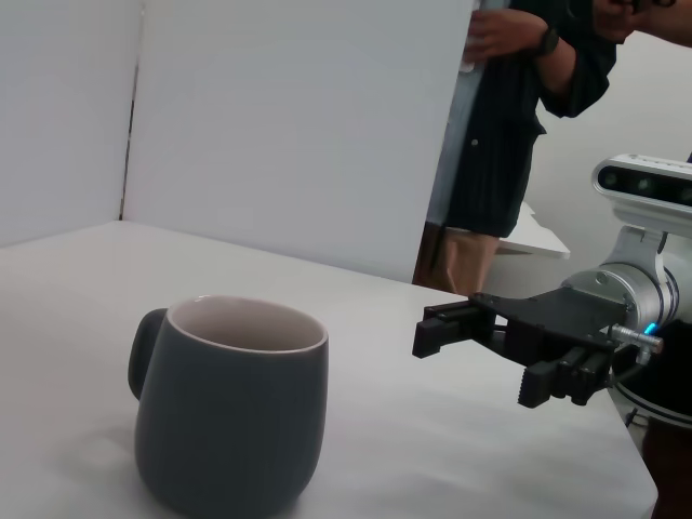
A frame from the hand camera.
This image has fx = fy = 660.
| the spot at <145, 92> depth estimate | 83.4 centimeters |
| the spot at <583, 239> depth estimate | 178.0 centimeters |
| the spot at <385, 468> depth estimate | 37.9 centimeters |
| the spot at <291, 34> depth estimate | 77.9 centimeters |
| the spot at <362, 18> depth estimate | 75.9 centimeters |
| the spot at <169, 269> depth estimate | 70.2 centimeters |
